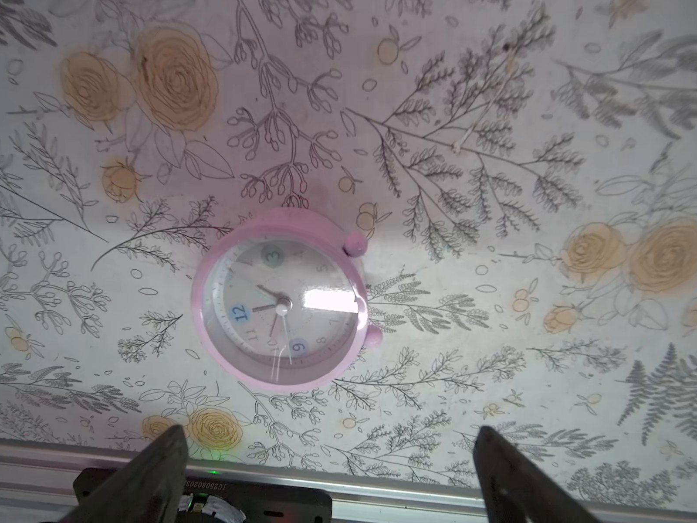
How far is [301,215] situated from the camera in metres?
0.141

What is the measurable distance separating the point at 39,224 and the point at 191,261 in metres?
0.085

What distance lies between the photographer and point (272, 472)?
0.219m

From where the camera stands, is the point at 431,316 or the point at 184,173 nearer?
the point at 184,173

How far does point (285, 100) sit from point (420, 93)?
62 mm

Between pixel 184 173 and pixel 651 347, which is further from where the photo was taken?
pixel 651 347

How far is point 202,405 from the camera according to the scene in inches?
7.72

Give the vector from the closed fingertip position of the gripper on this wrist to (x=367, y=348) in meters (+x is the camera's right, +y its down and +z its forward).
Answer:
(0.016, -0.002, 0.089)

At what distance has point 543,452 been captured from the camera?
21.2 centimetres

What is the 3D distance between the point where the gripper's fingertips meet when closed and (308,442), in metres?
0.136

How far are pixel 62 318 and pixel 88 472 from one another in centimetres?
13.1

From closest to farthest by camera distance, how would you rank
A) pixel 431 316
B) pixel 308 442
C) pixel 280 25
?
pixel 280 25, pixel 431 316, pixel 308 442

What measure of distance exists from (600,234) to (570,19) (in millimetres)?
95

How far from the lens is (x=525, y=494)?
70mm

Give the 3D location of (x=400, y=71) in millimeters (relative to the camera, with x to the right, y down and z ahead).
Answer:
(23, -79, 135)

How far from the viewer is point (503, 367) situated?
18.8cm

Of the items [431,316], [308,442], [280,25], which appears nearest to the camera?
[280,25]

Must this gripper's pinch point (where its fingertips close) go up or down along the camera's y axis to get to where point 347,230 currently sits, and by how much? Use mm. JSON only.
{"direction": "up", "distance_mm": 69}

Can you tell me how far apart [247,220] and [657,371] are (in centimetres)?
26.1

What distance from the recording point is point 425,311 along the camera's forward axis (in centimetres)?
17.4

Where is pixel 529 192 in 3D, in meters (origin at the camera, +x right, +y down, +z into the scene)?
(0.090, -0.032, 0.153)

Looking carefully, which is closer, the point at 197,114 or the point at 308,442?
the point at 197,114

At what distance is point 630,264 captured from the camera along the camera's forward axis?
166mm

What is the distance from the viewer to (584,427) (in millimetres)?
204

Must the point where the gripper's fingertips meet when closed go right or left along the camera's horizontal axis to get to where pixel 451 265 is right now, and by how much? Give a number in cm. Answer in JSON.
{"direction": "right", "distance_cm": 6.2}

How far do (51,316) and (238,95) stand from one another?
174 millimetres

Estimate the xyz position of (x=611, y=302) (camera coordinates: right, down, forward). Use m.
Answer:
(0.149, 0.022, 0.173)
